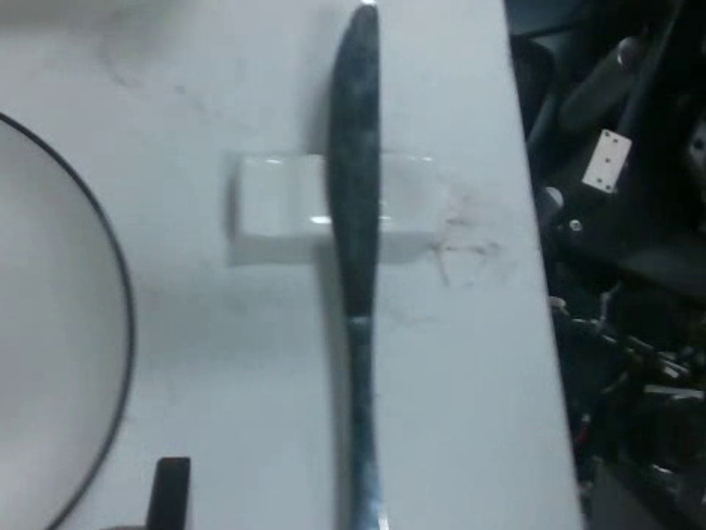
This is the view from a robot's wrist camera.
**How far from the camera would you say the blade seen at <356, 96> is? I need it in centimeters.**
Roughly 32.2 centimeters from the viewpoint.

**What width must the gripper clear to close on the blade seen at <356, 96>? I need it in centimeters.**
1.8 centimeters or so.

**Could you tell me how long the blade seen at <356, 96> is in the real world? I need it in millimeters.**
My estimate is 113 millimeters.

